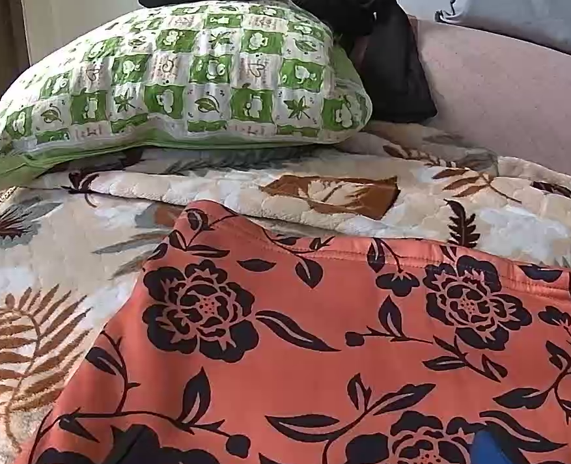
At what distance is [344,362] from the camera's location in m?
0.20

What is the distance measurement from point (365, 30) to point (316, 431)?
0.56 metres

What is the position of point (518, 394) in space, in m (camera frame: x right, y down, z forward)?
(0.121, 0.079, 0.168)

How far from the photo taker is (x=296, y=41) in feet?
1.36

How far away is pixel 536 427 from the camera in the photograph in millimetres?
149

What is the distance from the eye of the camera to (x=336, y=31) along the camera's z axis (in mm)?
555

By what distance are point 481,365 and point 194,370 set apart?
155 mm

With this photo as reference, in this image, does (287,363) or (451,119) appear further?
(451,119)

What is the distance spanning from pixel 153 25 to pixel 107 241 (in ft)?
0.90

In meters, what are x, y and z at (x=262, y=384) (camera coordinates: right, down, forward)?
(-0.012, 0.073, 0.184)

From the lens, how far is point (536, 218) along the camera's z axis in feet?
1.21

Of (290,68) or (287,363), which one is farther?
(290,68)

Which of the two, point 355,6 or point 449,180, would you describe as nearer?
point 449,180

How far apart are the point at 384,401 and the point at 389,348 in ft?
0.13

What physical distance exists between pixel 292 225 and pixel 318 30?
0.26 meters

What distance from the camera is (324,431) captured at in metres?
0.16

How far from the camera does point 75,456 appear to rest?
12.6 centimetres

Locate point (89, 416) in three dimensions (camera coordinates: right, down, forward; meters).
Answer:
(-0.088, 0.076, 0.146)

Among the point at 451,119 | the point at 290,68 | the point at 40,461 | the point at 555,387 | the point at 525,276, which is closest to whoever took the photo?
the point at 40,461

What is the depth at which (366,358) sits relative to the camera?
20.0 centimetres

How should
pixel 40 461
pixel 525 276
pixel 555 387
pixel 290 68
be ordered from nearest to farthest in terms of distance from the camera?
pixel 40 461 < pixel 555 387 < pixel 525 276 < pixel 290 68

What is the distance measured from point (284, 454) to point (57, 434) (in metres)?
0.10

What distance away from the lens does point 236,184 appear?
14.88 inches
